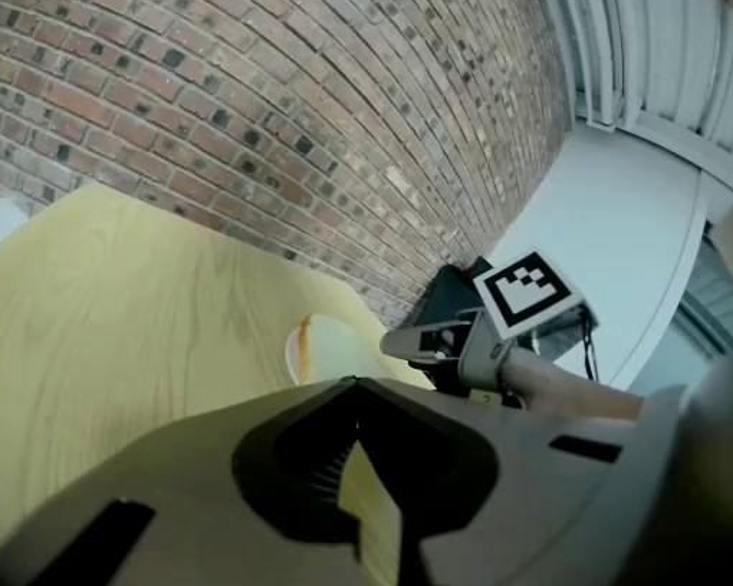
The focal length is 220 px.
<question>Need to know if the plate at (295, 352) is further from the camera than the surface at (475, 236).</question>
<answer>No.</answer>
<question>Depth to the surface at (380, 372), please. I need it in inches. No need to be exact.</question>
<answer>Approx. 13 in.</answer>
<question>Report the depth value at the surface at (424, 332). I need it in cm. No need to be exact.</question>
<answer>Approx. 22 cm.</answer>
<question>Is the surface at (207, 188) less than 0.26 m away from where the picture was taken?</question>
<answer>No.</answer>
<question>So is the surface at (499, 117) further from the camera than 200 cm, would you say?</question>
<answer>No.</answer>
